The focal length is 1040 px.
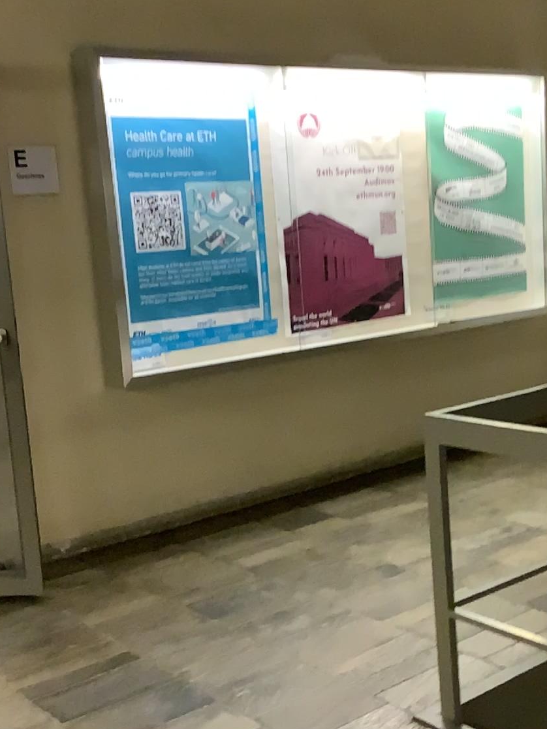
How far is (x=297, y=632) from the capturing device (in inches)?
144

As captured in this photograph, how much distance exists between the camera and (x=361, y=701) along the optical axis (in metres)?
3.11

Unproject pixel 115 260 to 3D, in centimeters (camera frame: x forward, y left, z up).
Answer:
(465, 70, 46)

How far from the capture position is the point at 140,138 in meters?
4.74

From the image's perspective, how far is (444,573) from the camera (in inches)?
113

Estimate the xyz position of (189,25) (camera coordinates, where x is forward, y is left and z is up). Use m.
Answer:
(4.91, 0.39, 1.59)

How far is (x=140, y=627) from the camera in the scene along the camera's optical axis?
380cm

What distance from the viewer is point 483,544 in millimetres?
4320

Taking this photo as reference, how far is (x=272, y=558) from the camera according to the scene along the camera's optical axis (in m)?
4.49

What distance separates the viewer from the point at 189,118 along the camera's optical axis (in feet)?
16.1

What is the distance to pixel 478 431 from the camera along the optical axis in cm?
271

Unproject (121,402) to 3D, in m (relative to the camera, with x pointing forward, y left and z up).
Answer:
(4.82, 0.70, -0.17)
